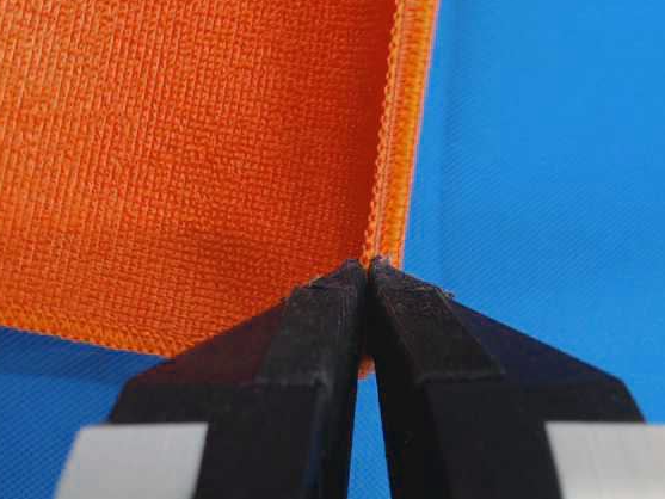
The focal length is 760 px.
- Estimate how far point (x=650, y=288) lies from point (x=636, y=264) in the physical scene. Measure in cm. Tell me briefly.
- Straight line: 0.8 cm.
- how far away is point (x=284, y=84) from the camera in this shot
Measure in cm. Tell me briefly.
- Its depth is about 19.6 cm.
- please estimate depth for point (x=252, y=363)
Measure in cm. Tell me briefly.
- It's 8.5 cm away.
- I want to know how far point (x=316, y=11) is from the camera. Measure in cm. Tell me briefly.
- That's 19.9 cm.
